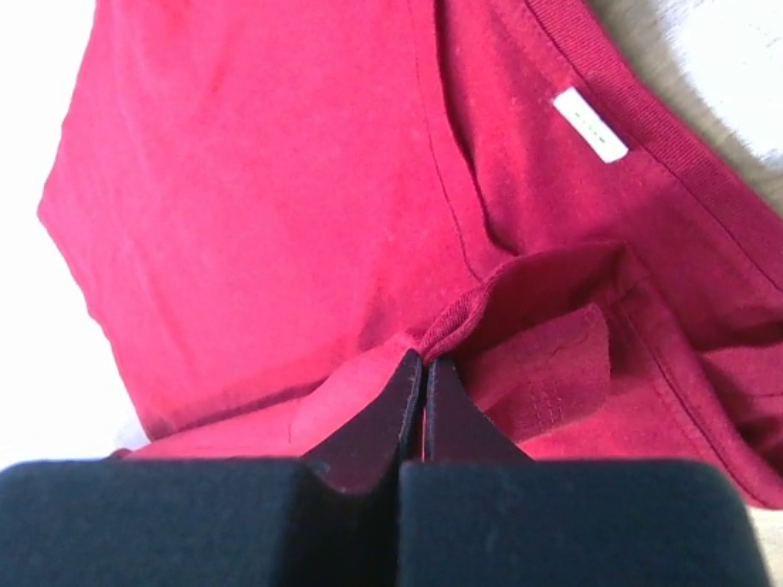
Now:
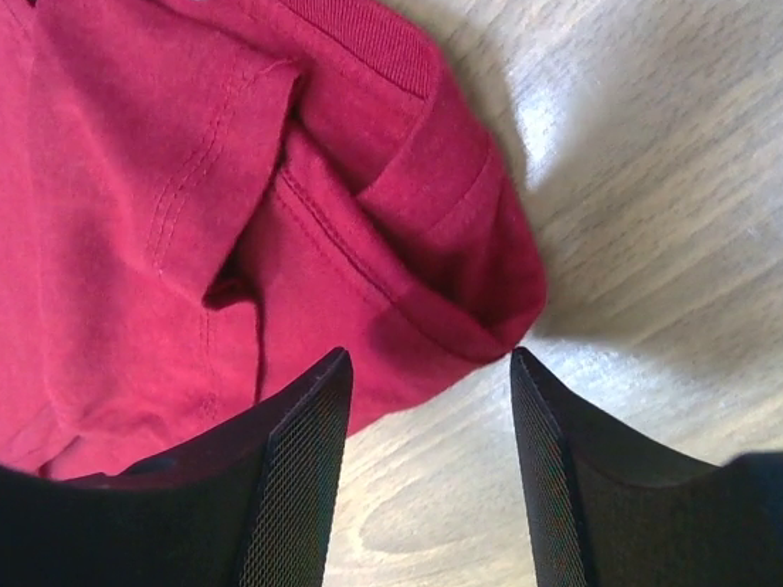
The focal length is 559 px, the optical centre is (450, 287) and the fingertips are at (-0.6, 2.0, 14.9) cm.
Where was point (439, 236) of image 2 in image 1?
[768, 404]
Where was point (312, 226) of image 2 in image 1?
[652, 366]
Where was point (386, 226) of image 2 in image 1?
[720, 381]
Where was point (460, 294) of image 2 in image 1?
[765, 443]
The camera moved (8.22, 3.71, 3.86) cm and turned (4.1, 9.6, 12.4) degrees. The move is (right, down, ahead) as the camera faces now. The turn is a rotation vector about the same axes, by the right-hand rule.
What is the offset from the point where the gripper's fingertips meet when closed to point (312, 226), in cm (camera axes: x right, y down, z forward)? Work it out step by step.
Same point in image 1: (652, 366)
Lens distortion: small
Without the rotation = (652, 366) rotated by (-4.1, -9.6, -12.4) degrees = (569, 368)
Parallax in x = 569 - 312 = 257 px
Pixels from centre = 569 - 450 = 119 px
Depth = (focal length * move right - pixels from centre * move ahead) / parallax = (559 * 8.22 - 119 * 3.86) / 257 = (4594.98 - 459.34) / 257 = 4135.64 / 257 = 16.1 cm
Right of the camera = (x - centre x) * depth / focal length = (312 - 450) * 16.1 / 559 = -4.0 cm
Down from the camera = (y - centre y) * depth / focal length = (226 - 287) * 16.1 / 559 = -1.8 cm
Offset = (right, down, depth) - fingertips = (-4.0, -1.8, 16.1) - (-0.6, 2.0, 14.9) = (-3.4, -3.8, 1.2) cm
Between the fingers? no
